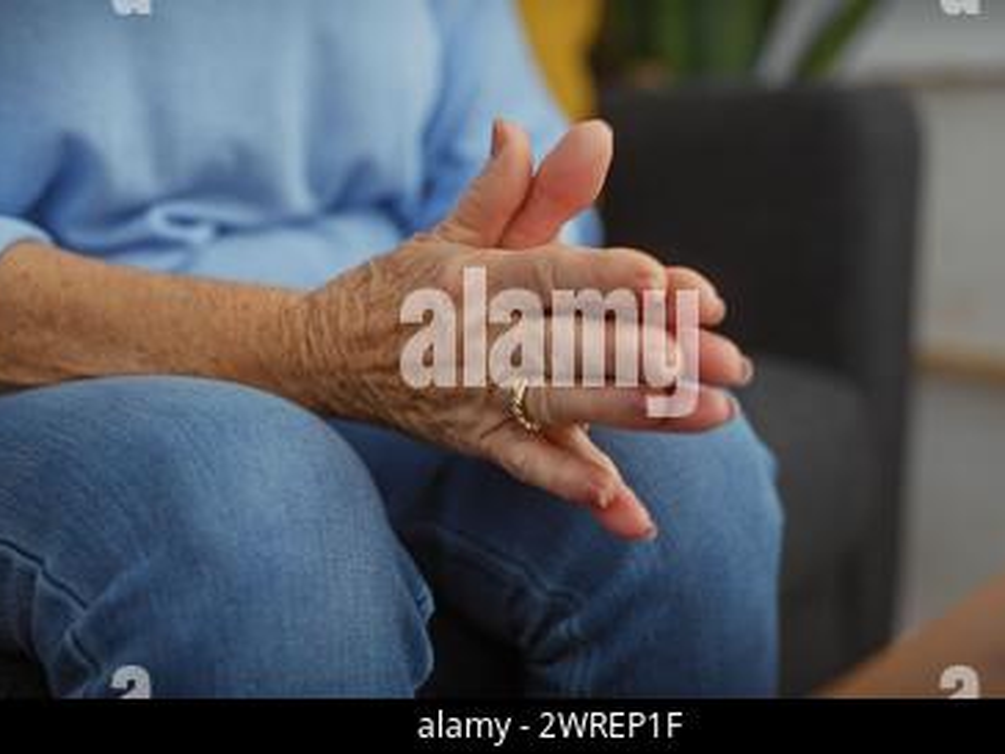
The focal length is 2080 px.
**Question:** Along the viewing direction, how far away is the point at (178, 396)? No need to be exact. Answer in a sentence.
**Answer:** The distance from the camera to the point at (178, 396) is 27 inches.

**Question:** Along the viewing direction, how far away is the armchair armrest seen at (791, 252)? No need to be exact. Answer in a sentence.
**Answer:** The distance from the camera to the armchair armrest seen at (791, 252) is 46 inches.

**Question:** Along the viewing direction, how far away is the point at (291, 578)? No need to be exact. Answer in a sentence.
**Answer:** The distance from the camera to the point at (291, 578) is 26 inches.

**Question:** Along the viewing direction, how far away is the point at (606, 644)? No need to be exact. Answer in a sentence.
**Answer:** The distance from the camera to the point at (606, 644) is 30 inches.

**Question:** Along the viewing direction, how far away is the point at (200, 214)? No need to be exact. Answer in a sentence.
**Answer:** The distance from the camera to the point at (200, 214) is 32 inches.

**Question:** Distance, the point at (291, 578) to the armchair armrest seen at (791, 252)? No need to be exact. Answer in a sentence.
**Answer:** The armchair armrest seen at (791, 252) lies at a distance from the point at (291, 578) of about 23 inches.

